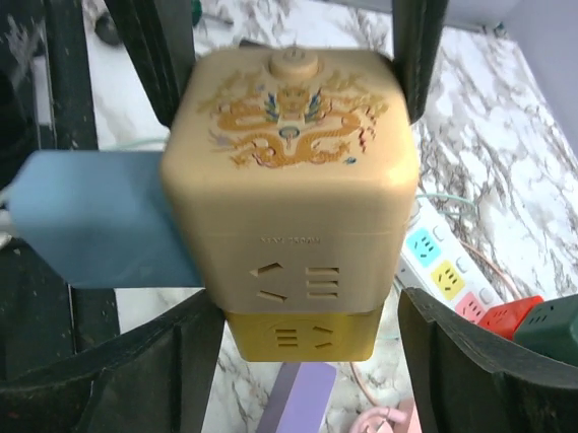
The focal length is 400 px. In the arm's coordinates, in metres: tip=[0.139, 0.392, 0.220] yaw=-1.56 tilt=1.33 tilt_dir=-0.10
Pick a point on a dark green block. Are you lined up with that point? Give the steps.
Dark green block: pixel (574, 330)
Where the gripper would land if lowered vertically: (311, 298)
Offset right in the picture ≈ 0.234 m
Offset up in the picture ≈ 0.020 m (measured in the arm's xy plane; from this camera angle, the point appears below the landing spot)
Picture right, in the arm's axes = (cos(yaw), sin(yaw)) = (cos(-1.56), sin(-1.56)) = (0.011, -1.000)
Picture up, in the arm's axes = (-sin(yaw), cos(yaw)) = (1.000, 0.011)
Move = offset right * picture right + offset up * picture up = 0.234 * (0.011, -1.000) + 0.020 * (1.000, 0.011) = (0.023, -0.234) m
New position = tip + move = (0.139, 0.392) + (0.023, -0.234) = (0.162, 0.158) m
Length of the move = sqrt(0.023^2 + (-0.234)^2) = 0.235 m
Lined up (within 0.02 m)? 0.235 >= 0.02, so no
